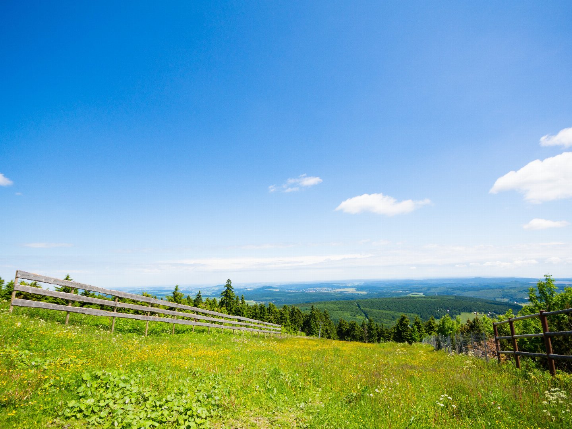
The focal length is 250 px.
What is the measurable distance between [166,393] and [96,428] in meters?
1.48

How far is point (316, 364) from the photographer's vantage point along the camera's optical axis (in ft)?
34.6

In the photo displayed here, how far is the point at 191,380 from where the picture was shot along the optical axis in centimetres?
677

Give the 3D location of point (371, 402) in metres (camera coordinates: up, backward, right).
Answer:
(-4.77, -6.45, 2.16)

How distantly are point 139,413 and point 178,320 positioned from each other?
11754 millimetres

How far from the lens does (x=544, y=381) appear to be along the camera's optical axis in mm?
7492

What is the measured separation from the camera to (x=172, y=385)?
20.5 ft

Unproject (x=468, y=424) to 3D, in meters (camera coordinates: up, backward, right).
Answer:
(-4.42, -5.36, 3.84)

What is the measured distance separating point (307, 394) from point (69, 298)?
9.92 metres

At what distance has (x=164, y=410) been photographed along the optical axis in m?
5.07

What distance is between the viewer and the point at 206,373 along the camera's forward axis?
741cm

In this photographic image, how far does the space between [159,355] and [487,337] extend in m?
58.0

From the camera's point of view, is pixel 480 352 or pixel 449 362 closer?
pixel 449 362

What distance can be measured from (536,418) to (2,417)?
10109 millimetres

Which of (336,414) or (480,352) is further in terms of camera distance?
(480,352)

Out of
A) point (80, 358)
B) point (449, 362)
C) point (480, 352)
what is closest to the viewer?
point (80, 358)

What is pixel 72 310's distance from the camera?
35.2 ft

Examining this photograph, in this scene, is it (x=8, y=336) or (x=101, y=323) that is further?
(x=101, y=323)

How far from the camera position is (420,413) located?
233 inches

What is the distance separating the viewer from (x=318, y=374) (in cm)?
885

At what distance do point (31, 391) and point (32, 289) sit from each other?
639cm

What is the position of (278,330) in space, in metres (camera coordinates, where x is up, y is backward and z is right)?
(-14.18, -31.02, -0.95)

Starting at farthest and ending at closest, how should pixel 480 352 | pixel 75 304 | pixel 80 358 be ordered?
pixel 480 352 > pixel 75 304 > pixel 80 358
